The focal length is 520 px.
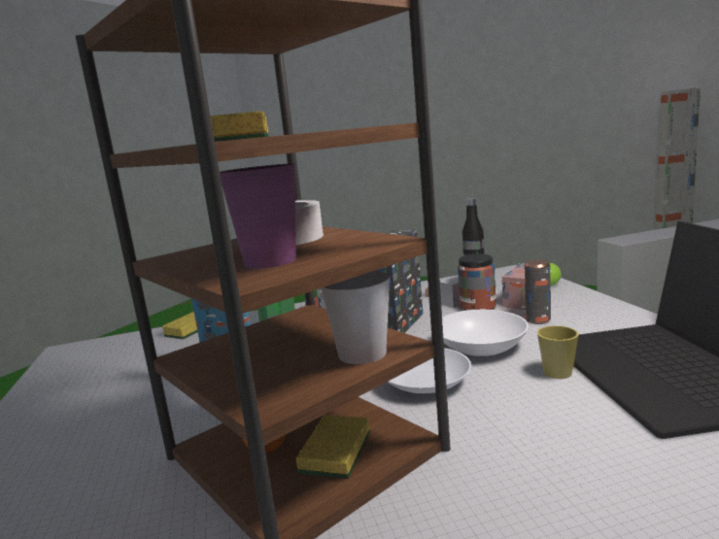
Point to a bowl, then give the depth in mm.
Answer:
[483, 331], 1099 mm

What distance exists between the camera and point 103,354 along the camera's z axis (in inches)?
47.87

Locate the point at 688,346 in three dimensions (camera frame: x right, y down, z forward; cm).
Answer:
(59.1, 13.8, 93.7)

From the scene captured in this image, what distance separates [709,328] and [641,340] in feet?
0.363

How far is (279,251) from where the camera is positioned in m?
0.589

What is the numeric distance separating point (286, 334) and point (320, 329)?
0.168ft

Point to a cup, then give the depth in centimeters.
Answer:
(262,213), 56.8 centimeters

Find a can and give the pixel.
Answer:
(537, 291)

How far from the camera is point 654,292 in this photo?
2.128 meters

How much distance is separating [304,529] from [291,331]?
287 mm

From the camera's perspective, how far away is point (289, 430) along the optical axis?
21.63 inches

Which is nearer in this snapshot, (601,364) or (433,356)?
(433,356)

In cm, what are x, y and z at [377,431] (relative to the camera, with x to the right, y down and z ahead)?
(2.6, 23.7, 76.1)

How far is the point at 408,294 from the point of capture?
1174 mm

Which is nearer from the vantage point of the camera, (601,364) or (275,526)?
(275,526)

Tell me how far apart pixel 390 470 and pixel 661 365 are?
0.520 metres

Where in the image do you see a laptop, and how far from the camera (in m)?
(684,343), 0.950 m

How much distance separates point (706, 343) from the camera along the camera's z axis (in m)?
0.911

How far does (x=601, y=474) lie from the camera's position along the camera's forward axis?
650 millimetres

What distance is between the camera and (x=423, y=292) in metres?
1.430

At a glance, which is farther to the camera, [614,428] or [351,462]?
[614,428]
